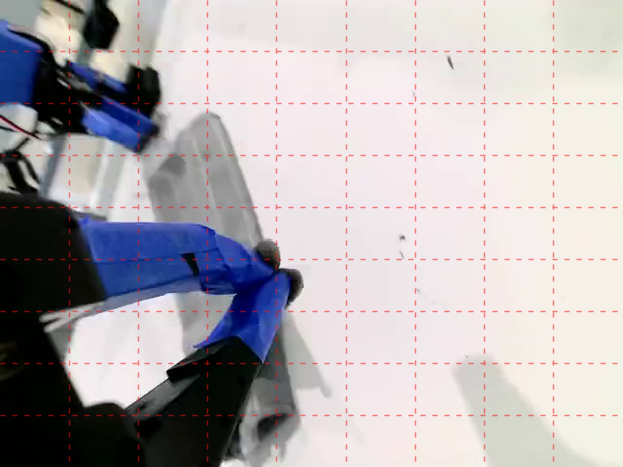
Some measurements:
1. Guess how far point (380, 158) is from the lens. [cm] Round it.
23 cm.
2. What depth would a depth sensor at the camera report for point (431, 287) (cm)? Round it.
20 cm.
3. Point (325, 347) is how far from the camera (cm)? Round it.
24 cm.
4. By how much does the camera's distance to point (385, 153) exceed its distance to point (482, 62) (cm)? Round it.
3 cm.
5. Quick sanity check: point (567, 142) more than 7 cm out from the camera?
Yes.
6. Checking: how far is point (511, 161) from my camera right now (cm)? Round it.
18 cm.
